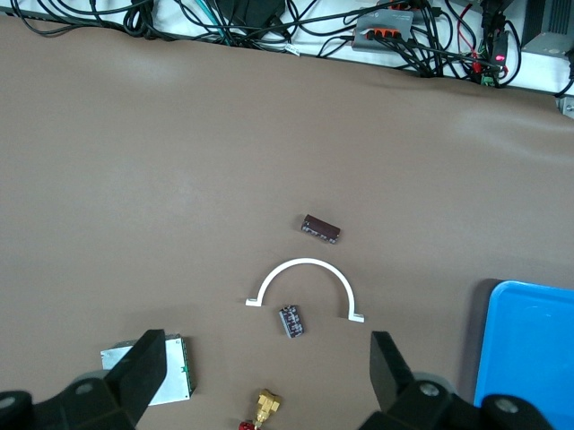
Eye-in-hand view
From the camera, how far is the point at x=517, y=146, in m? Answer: 0.618 meters.
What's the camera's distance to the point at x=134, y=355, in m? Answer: 0.126 meters.
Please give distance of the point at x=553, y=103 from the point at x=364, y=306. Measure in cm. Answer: 50.2 centimeters.
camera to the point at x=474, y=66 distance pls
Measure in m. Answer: 0.610 meters.
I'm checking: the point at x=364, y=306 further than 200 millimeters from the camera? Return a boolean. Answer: True
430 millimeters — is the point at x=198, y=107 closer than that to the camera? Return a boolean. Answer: False
